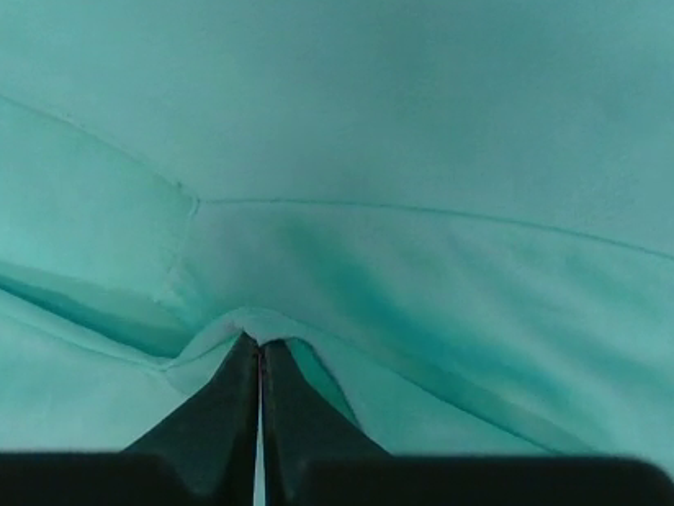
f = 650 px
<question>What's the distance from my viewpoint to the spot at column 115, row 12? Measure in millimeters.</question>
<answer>175 mm.</answer>
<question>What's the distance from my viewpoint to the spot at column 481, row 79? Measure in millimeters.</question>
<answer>170 mm.</answer>
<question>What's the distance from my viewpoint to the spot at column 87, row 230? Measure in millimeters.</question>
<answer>198 mm.</answer>
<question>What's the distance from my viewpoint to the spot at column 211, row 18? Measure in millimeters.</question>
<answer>172 mm.</answer>
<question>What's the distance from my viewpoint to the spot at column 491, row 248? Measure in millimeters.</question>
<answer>184 mm.</answer>
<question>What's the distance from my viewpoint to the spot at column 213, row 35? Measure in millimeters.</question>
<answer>174 mm.</answer>
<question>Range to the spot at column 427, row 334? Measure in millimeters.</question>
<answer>193 mm.</answer>
